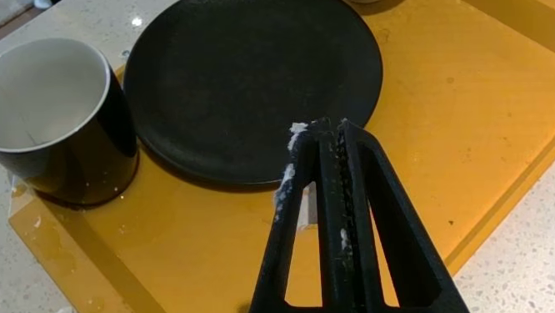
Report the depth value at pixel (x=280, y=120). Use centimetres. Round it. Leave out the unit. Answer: 40
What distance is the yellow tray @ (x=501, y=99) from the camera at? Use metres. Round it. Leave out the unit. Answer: 0.41
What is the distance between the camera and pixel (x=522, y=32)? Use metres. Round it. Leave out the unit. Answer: 0.45
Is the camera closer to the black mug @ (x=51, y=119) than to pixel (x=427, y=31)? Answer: Yes
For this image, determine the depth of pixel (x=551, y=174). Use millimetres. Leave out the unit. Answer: 378
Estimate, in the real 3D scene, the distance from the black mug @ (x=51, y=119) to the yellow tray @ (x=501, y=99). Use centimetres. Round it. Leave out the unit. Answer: 33
